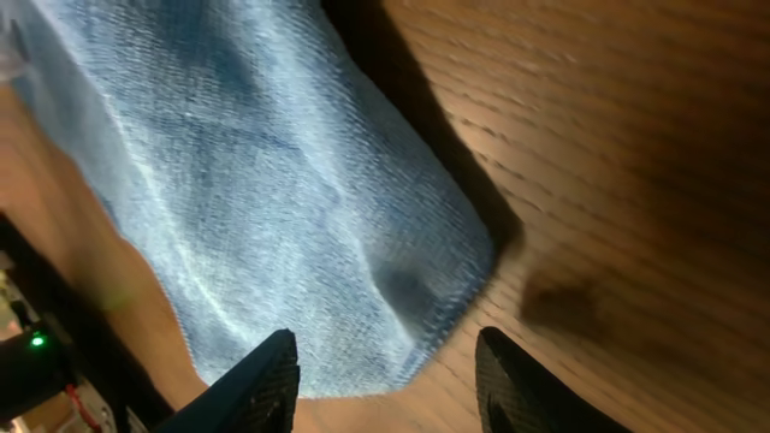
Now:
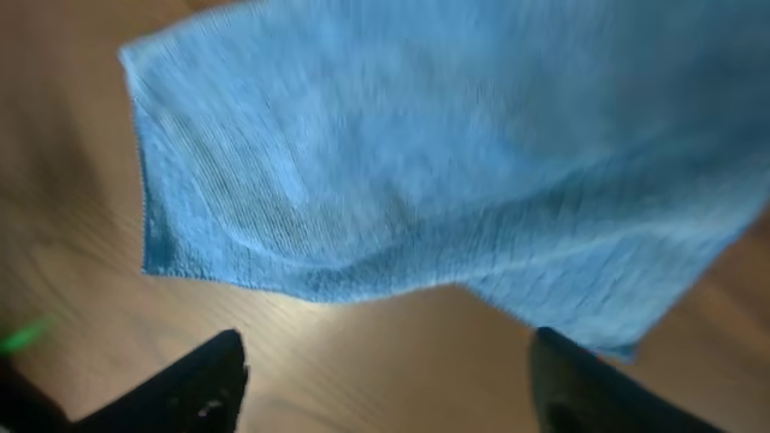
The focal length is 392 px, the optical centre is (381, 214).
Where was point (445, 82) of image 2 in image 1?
out of view
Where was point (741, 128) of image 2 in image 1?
out of view
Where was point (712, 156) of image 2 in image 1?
out of view
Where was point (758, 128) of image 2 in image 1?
out of view
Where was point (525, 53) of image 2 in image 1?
out of view
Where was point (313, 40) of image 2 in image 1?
out of view
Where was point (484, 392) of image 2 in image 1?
out of view
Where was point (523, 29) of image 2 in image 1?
out of view
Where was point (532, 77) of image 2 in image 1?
out of view
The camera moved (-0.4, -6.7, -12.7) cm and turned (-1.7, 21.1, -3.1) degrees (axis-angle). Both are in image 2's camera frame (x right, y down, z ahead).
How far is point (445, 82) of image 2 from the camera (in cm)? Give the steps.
Match in image 1: out of view, so can't triangulate
Depth by eye: about 17.2 cm
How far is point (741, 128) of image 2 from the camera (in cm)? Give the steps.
Match in image 1: out of view, so can't triangulate
Depth by eye: about 14.9 cm
